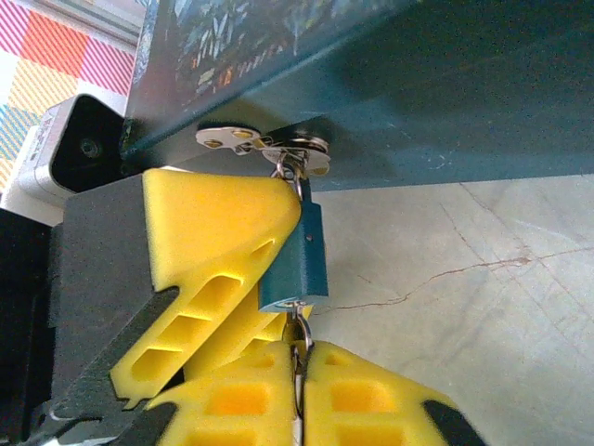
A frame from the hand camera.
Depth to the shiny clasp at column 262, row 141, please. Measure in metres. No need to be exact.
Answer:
approx. 0.09 m
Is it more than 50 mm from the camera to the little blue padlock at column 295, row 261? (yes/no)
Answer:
yes
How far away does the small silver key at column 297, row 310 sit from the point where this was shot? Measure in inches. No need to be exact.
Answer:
approx. 4 in
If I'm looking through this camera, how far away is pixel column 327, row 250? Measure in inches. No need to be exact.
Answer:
approx. 6 in
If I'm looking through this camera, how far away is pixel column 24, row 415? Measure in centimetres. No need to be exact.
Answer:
approx. 9 cm
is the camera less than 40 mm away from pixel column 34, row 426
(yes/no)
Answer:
no
